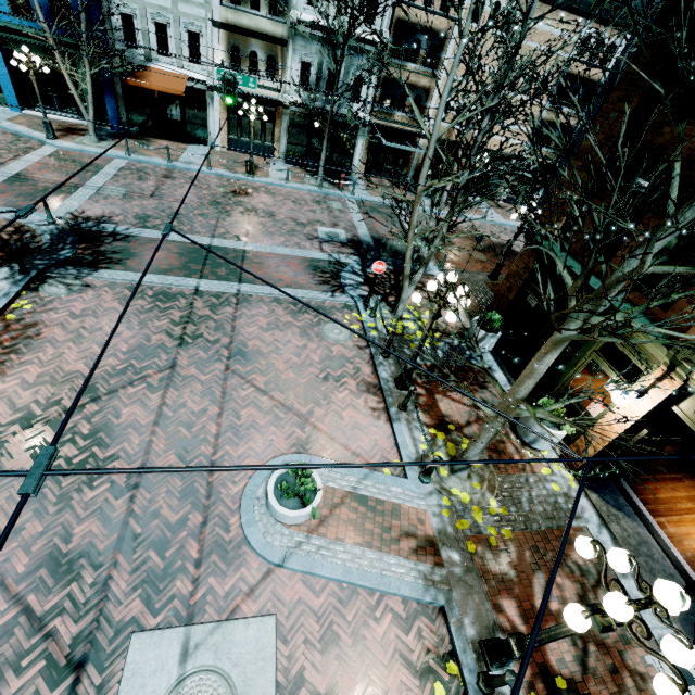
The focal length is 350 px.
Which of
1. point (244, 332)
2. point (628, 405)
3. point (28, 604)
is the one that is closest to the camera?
point (28, 604)

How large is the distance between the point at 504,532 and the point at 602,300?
203 inches

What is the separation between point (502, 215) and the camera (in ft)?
83.0

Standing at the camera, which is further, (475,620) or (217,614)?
(475,620)

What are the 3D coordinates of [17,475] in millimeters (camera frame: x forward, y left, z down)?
(1730, 1641, 635)

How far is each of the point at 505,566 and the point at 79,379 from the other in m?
10.0

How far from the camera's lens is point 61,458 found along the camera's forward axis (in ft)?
21.8

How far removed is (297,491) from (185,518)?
2.07 metres

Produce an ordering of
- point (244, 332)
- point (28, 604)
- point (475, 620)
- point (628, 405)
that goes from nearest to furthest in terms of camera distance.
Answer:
point (28, 604) < point (475, 620) < point (628, 405) < point (244, 332)

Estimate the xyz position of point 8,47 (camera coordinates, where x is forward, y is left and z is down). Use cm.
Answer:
(1803, 1761, -1558)

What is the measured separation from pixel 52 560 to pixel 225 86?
15182mm

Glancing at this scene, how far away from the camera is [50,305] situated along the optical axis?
31.2ft

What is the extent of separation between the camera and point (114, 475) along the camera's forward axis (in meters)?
6.64

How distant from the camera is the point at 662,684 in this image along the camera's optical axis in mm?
3314

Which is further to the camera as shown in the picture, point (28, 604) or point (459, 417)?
point (459, 417)

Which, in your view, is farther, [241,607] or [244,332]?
[244,332]

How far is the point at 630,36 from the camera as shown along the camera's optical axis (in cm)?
2306

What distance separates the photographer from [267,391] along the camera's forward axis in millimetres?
8922

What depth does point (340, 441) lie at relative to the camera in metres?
8.28

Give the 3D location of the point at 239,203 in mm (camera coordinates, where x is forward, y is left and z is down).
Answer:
(17219, 5354, -7130)

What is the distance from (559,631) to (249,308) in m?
10.3

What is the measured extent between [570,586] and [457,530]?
7.64 feet

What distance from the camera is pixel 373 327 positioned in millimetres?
11711
